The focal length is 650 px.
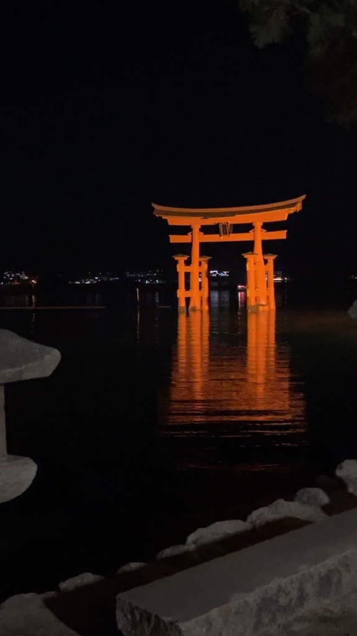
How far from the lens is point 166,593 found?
3064mm

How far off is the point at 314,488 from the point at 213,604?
2.71 m

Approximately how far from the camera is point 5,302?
5140 centimetres

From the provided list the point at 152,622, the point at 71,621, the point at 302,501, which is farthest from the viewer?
the point at 302,501

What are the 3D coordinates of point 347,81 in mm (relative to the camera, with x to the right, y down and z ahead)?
(1546, -2166, 5879)

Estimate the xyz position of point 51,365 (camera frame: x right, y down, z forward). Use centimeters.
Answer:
(-50, 19, 261)

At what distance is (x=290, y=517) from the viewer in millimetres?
4956

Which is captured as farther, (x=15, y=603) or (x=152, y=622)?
(x=15, y=603)

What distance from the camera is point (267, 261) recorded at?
31.9m

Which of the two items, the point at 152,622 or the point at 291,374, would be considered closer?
the point at 152,622

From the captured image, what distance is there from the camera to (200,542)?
461 cm

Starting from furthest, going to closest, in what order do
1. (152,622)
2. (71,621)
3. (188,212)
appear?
(188,212), (71,621), (152,622)

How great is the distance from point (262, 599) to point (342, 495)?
2.74 m

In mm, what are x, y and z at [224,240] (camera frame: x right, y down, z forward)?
(2207, -3699, 31092)

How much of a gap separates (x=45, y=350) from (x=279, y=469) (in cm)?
490

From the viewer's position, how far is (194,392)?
35.9 ft

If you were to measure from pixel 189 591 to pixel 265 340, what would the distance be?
15.0 meters

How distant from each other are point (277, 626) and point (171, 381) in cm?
884

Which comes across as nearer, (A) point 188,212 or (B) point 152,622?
(B) point 152,622

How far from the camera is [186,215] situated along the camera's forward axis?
2917 cm

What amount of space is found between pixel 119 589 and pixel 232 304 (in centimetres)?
3801

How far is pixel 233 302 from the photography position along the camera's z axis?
4642 cm

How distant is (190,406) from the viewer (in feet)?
32.5
